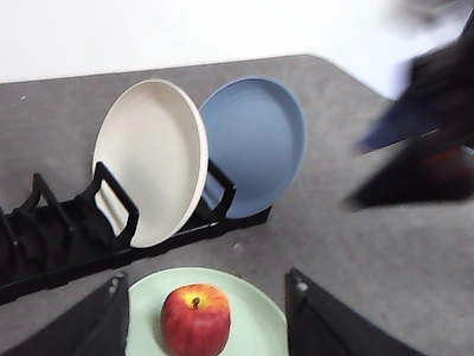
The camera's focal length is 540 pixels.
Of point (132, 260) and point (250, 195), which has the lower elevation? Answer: point (132, 260)
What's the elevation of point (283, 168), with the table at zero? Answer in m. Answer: 0.11
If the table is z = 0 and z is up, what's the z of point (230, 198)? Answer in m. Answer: 0.06
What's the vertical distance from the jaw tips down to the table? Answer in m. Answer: 0.38
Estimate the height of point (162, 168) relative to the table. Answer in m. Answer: 0.09
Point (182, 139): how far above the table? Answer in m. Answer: 0.14
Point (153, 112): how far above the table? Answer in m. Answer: 0.13
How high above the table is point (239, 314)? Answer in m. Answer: 0.00
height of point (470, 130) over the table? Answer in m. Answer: 0.32
